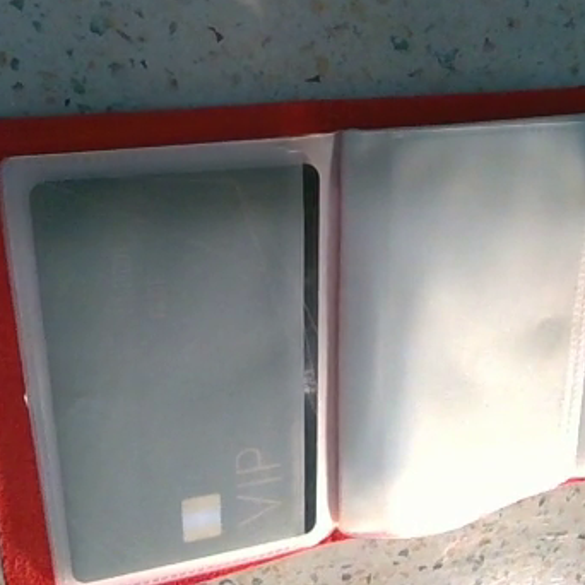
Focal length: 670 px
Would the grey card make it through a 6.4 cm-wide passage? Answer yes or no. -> yes
